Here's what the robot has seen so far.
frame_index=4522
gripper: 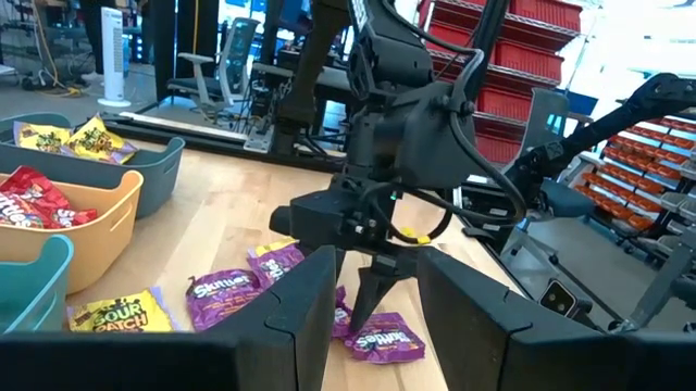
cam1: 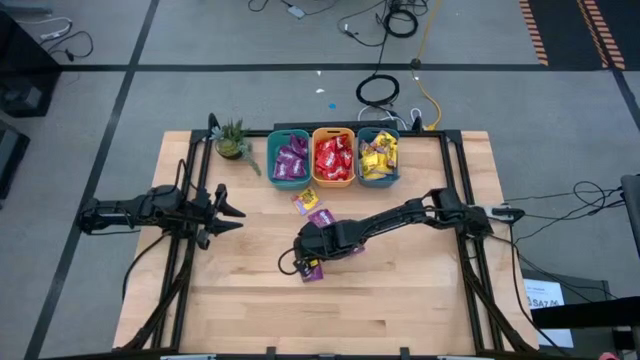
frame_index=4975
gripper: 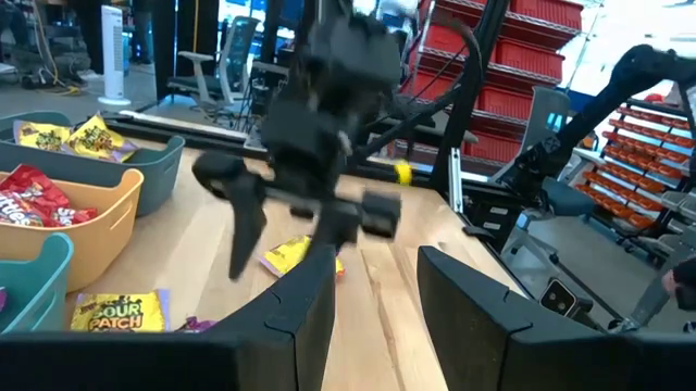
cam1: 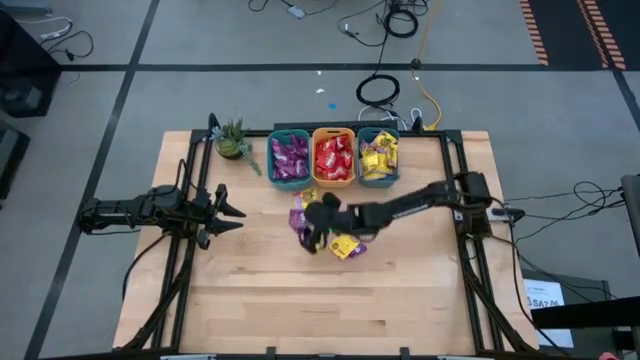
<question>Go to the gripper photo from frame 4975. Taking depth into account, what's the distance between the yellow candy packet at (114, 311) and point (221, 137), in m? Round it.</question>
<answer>0.55</answer>
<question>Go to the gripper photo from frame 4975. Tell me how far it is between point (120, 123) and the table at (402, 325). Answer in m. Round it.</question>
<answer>0.69</answer>
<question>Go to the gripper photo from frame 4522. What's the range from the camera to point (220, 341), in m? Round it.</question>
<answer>0.03</answer>
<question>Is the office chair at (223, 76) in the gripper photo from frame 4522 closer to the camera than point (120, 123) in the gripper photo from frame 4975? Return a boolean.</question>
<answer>False</answer>
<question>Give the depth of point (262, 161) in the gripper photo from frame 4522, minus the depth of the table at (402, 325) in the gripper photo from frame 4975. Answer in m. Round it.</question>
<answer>0.36</answer>
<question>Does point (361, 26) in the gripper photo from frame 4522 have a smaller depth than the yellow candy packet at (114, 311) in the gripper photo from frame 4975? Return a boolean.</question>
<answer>False</answer>
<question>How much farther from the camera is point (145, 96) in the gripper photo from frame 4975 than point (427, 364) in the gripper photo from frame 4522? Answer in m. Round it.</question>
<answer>3.32</answer>
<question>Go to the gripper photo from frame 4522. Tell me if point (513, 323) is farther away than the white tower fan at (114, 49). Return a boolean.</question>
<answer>False</answer>
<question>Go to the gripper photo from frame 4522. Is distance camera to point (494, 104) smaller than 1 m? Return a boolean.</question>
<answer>False</answer>
